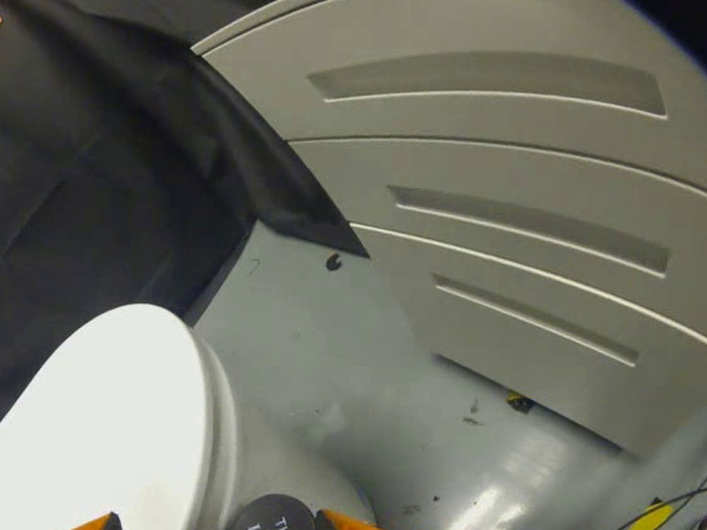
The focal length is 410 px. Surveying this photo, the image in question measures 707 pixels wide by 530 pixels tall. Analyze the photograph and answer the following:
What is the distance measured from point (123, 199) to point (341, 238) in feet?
1.928

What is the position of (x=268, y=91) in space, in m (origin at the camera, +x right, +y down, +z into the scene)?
(-0.049, -0.149, 0.271)

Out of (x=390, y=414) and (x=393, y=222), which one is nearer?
(x=393, y=222)

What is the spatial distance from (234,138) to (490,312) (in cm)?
90.0

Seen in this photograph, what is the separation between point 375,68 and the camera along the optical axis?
0.201 meters

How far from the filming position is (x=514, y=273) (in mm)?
289

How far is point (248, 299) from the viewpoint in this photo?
0.968 meters

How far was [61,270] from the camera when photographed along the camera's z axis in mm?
835

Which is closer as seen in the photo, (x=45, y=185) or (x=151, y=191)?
(x=45, y=185)

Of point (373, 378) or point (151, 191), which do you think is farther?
point (151, 191)

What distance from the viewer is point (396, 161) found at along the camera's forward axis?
270 millimetres

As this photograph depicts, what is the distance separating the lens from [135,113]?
3.217 ft

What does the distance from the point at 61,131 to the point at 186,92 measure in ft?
1.187

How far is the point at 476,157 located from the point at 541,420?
462mm

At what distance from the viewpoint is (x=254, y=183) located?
1.100 m

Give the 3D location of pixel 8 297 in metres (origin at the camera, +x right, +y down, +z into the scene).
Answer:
(-0.821, 0.046, 0.724)

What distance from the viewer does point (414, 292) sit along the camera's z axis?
432 millimetres
